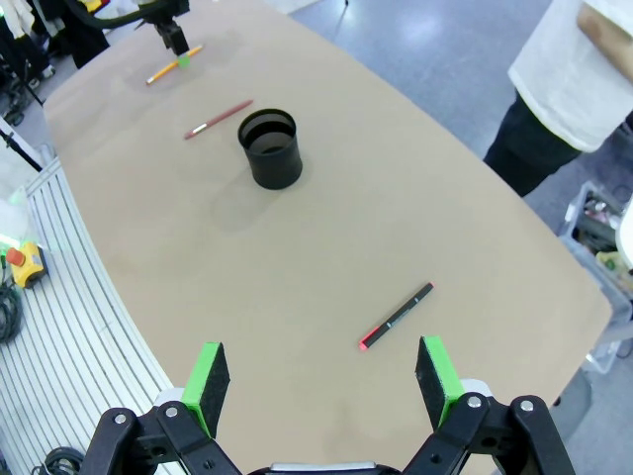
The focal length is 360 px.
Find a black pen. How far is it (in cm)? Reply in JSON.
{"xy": [396, 317], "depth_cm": 47.1}
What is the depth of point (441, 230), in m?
0.52
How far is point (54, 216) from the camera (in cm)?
72.1
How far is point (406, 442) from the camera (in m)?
0.42
